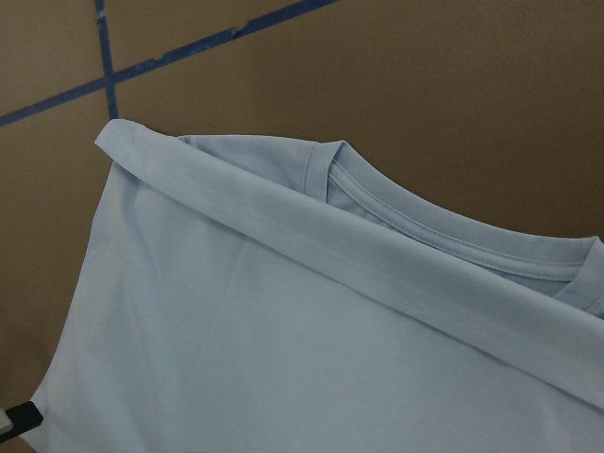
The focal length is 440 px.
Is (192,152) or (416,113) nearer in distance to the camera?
(416,113)

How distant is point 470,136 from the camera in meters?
0.270

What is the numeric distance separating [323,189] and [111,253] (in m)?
0.192

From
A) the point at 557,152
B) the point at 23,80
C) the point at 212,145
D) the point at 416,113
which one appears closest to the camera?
the point at 557,152

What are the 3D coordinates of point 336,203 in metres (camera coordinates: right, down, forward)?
(0.023, -0.015, 0.300)

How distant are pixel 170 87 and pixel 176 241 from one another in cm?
12.3

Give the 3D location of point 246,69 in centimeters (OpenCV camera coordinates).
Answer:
(-4.2, -11.6, 32.4)

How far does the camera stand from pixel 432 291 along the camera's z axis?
27.3 centimetres

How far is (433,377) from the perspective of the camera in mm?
273

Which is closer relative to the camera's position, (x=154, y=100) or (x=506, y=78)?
(x=506, y=78)

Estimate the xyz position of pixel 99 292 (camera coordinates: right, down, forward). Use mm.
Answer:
(-172, 57, 369)

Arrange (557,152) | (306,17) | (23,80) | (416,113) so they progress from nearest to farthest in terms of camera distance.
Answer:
1. (557,152)
2. (416,113)
3. (306,17)
4. (23,80)

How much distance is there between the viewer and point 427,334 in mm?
275

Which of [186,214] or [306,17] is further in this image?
[186,214]

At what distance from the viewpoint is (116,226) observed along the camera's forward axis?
36.5 centimetres

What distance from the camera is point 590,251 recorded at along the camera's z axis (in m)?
0.245

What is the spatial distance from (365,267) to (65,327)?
0.897 ft

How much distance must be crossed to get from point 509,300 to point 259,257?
6.52 inches

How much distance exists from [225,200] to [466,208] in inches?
6.67

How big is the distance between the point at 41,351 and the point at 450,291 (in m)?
0.357

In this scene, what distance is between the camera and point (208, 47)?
1.103 ft

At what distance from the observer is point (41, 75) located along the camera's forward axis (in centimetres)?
40.1

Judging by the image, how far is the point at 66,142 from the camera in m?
0.388
